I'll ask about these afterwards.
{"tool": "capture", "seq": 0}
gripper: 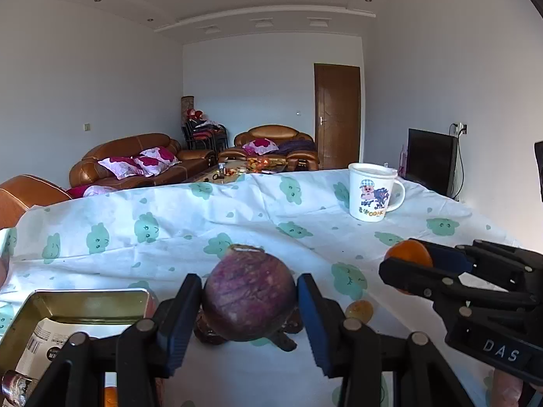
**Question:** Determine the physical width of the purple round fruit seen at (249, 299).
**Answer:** 0.042 metres

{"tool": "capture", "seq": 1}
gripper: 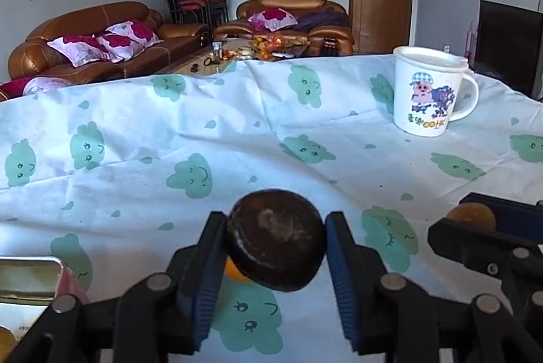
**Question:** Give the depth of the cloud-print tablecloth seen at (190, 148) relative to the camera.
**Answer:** 0.337 metres

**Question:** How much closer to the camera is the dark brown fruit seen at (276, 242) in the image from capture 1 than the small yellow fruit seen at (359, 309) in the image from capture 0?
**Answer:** 0.087 metres

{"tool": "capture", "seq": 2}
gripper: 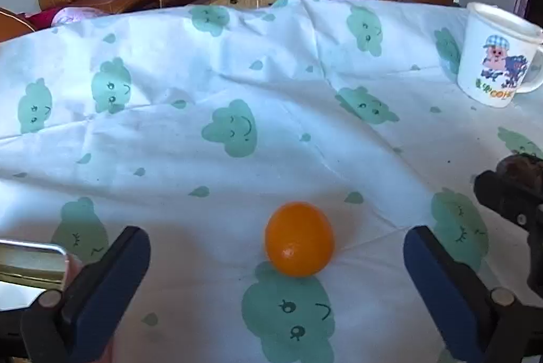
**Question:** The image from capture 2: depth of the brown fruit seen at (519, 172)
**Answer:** 0.131 metres

